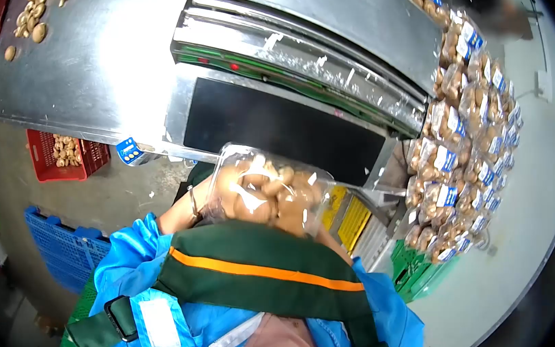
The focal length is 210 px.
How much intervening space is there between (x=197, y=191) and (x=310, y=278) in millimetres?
241

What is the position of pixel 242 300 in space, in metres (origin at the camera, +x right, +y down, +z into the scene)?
(-0.031, 0.117, 0.165)

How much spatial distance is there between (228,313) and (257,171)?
0.614 ft

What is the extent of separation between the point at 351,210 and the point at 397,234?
85.2 centimetres

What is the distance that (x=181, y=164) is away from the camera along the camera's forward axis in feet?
4.18

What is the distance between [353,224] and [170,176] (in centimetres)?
142.1

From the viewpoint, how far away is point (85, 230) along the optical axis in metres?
1.24

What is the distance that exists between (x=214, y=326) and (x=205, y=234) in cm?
11.0

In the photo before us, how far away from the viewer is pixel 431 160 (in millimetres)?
483

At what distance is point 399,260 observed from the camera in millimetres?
1114

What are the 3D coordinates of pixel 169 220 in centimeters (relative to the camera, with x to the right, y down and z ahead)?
(-18.1, 8.0, 31.5)

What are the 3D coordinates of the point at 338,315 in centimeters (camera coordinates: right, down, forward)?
(6.6, 14.7, 17.6)

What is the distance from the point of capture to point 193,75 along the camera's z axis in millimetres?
296

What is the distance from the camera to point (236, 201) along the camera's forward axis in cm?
27.7

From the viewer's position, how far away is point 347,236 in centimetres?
162.3

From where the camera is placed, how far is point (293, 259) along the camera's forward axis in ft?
0.70

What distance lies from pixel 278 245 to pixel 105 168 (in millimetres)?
1534

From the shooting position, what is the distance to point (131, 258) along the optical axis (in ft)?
0.78
